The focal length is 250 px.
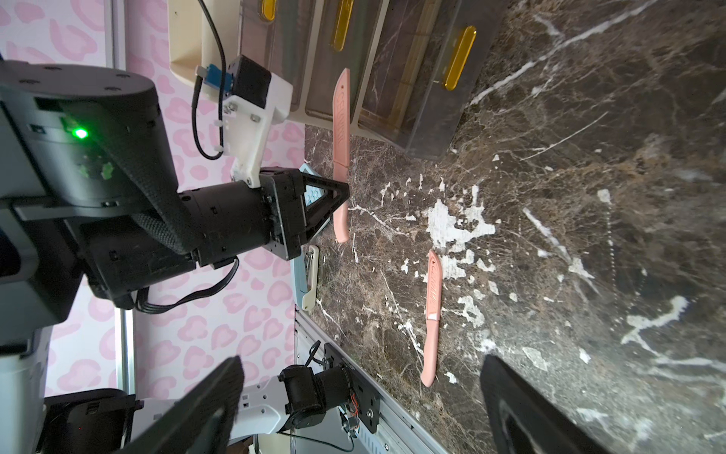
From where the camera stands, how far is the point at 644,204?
18.2cm

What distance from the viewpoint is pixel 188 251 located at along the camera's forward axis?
169 mm

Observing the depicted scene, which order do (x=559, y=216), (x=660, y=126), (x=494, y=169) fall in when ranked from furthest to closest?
(x=494, y=169) → (x=559, y=216) → (x=660, y=126)

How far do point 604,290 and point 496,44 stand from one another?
0.795ft

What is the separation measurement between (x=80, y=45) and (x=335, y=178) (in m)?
0.63

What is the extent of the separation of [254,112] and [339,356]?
1.587ft

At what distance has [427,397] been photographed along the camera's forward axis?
35.2 centimetres

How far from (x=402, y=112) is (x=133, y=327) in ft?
2.24

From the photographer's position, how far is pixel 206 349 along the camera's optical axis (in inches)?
26.03

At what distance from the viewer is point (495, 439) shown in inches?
3.39

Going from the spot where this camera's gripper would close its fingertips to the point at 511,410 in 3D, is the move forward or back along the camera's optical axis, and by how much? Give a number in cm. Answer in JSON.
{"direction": "back", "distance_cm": 1.8}

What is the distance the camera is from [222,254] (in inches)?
7.46

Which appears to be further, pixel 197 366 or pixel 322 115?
pixel 197 366

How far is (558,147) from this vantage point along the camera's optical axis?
0.22m

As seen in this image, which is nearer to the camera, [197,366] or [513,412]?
[513,412]

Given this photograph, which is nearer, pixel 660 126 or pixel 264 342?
pixel 660 126

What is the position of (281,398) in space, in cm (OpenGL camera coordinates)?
(-13.1, -26.7, -42.5)

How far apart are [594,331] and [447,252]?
0.490 feet

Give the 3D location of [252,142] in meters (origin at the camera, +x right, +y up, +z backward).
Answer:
(-0.086, 0.064, -0.204)

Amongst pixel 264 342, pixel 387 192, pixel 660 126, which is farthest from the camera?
pixel 264 342

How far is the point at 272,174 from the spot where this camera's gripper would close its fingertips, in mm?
148

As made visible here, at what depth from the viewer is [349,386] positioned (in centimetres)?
48.9

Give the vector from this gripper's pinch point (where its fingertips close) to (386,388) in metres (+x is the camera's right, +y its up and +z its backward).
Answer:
(0.044, -0.200, -0.329)

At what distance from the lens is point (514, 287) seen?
255mm

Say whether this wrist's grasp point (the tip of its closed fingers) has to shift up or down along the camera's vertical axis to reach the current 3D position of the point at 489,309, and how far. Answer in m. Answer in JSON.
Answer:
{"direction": "down", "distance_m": 0.032}

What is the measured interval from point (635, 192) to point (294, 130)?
71.0 centimetres

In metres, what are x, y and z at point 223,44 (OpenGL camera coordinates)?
(-0.127, 0.160, -0.237)
